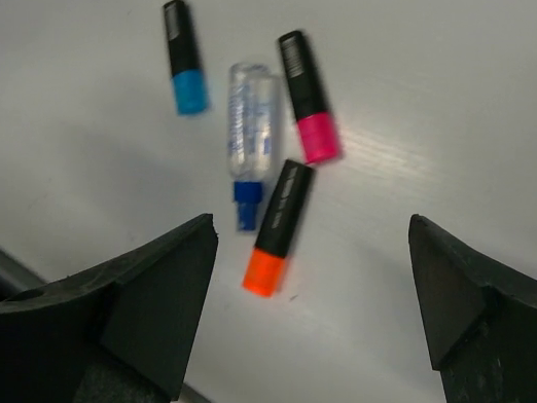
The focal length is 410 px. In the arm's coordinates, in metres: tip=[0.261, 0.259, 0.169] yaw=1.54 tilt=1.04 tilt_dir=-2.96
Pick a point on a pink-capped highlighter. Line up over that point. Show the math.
Pink-capped highlighter: at (316, 126)
Going straight down, the gripper lands at: (391, 225)
Error right in the image ~ -0.050 m
Error up in the image ~ 0.071 m
Image right, in the arm's axes = (cos(yaw), sin(yaw)) = (cos(1.54), sin(1.54)) = (0.031, 1.000)
Image up, in the arm's axes = (-sin(yaw), cos(yaw)) = (-1.000, 0.031)
Move = error right * image right + error up * image up = -0.050 * (0.031, 1.000) + 0.071 * (-1.000, 0.031) = (-0.073, -0.048) m
Target = tip + move = (0.261, 0.259) + (-0.073, -0.048) = (0.188, 0.211) m
Distance to move = sqrt((-0.073)**2 + (-0.048)**2) = 0.087 m
Lined up already (within 0.02 m)? 0.087 >= 0.02, so no
